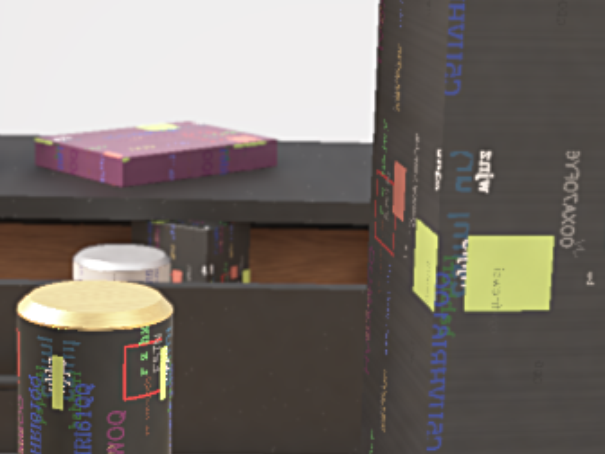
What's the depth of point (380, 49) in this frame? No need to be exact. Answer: Approximately 34 centimeters.
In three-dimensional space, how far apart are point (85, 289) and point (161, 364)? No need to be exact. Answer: About 4 centimeters, straight-line.
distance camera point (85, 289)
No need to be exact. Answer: Depth: 62 centimeters.
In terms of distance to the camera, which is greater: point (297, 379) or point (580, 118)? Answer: Point (297, 379).
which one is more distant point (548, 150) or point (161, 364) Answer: The more distant is point (161, 364).
